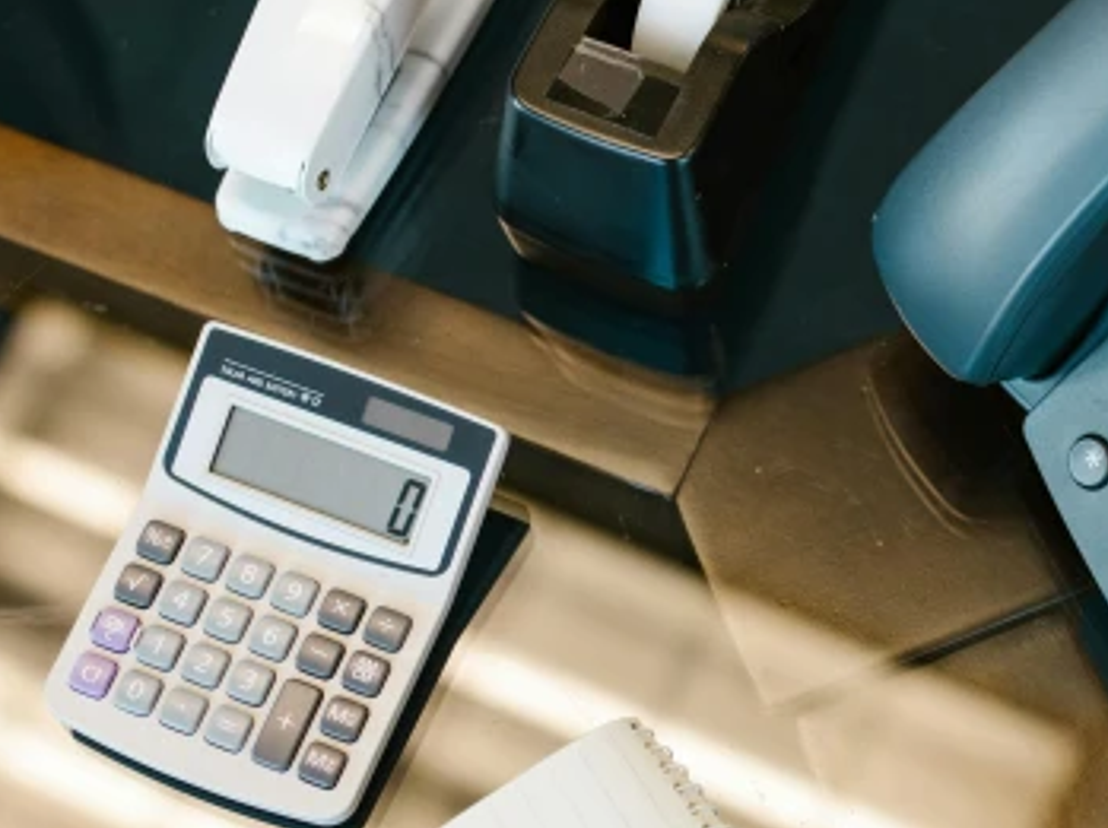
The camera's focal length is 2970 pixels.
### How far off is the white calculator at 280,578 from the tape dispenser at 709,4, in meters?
approx. 0.169 m

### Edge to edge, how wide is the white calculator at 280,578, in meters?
approx. 0.076 m

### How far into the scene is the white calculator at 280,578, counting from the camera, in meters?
approx. 0.700 m

